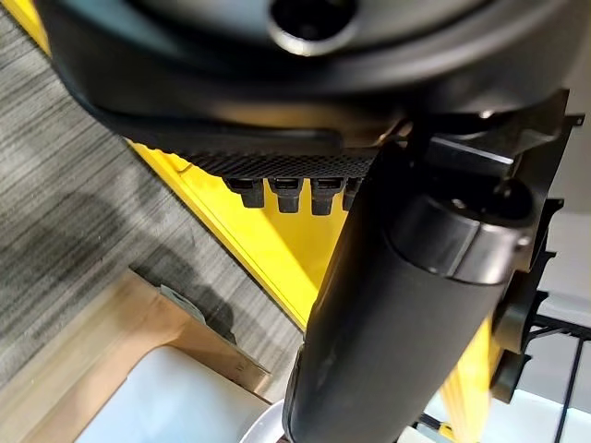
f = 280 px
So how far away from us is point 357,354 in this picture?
It's about 7.2 cm away.

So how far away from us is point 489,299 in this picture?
It's about 6.3 cm away.

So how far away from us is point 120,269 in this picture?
It's about 58.6 cm away.

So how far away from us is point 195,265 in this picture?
It's about 70.4 cm away.

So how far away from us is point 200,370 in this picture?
It's about 42.3 cm away.

